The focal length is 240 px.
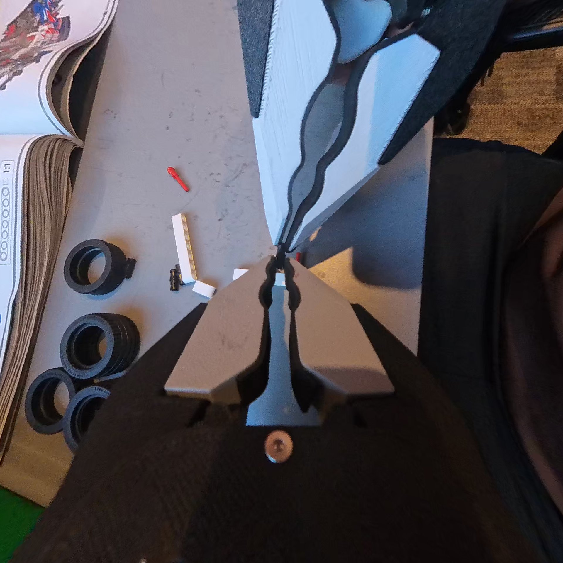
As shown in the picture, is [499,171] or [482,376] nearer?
[482,376]

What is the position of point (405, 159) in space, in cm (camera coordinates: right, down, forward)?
(8.8, -8.6, 16.7)

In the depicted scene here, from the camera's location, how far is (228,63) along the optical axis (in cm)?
20.8

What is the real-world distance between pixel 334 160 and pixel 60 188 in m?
0.234

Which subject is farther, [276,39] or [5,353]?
[5,353]

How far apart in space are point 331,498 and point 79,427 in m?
0.183

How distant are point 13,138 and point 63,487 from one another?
0.275 metres

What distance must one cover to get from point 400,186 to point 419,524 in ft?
0.571

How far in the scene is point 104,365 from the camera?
15.1cm

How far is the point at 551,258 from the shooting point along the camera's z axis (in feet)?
0.575

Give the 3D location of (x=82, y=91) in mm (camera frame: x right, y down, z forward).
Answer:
(-195, -187, 232)

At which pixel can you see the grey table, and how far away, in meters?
(158,91), 0.216 meters

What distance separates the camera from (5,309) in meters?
0.178

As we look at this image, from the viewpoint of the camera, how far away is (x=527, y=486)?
0.629 feet

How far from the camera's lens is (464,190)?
0.779ft

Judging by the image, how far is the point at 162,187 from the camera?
0.644ft

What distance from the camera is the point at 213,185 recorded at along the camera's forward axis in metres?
0.189

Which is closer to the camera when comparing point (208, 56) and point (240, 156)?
point (240, 156)
